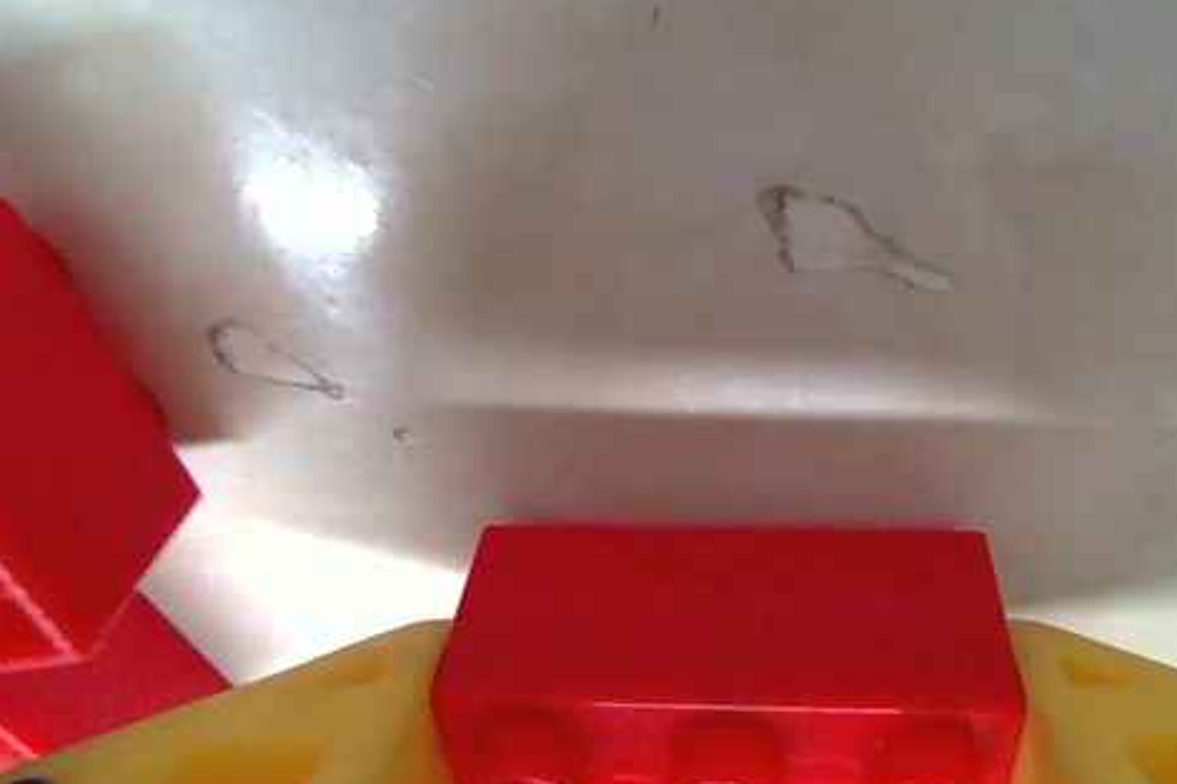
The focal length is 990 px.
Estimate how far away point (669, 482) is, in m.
0.094
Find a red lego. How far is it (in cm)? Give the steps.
Location: (682, 707)
Endpoints: (436, 710), (1022, 710)
Size in the image = 1022 - 436 = 586 px
Real size: about 4.7 cm
Distance from the camera = focal length * real size / size in the image = 990 * 4.7 / 586 = 7.9 cm
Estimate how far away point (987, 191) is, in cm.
7.6
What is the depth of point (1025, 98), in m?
0.072
